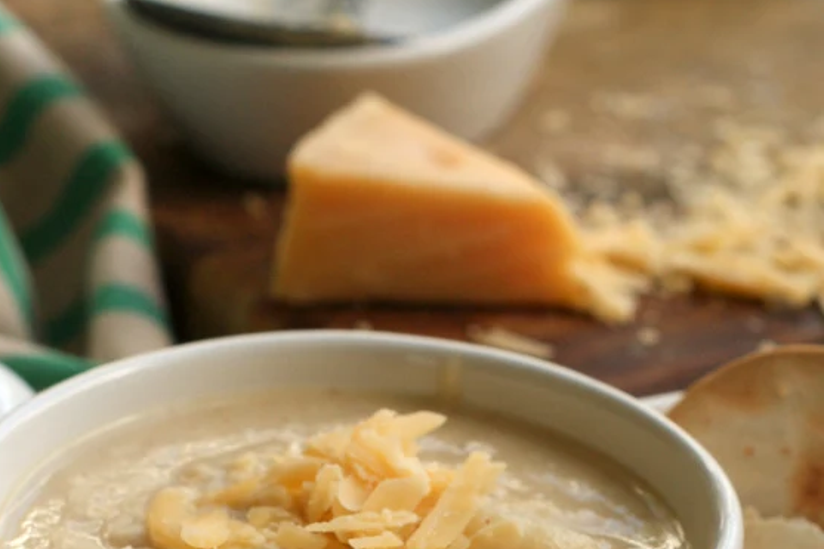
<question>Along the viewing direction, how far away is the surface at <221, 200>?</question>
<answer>65 cm</answer>
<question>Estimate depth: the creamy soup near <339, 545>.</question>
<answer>38 cm</answer>
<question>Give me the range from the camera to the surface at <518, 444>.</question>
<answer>42 cm</answer>
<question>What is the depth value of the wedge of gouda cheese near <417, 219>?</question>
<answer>58 cm</answer>
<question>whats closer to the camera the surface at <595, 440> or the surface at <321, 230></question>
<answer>the surface at <595, 440></answer>
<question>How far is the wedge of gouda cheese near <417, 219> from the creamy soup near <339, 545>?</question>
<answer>21 cm</answer>
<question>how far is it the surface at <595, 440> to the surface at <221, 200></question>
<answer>25 cm</answer>
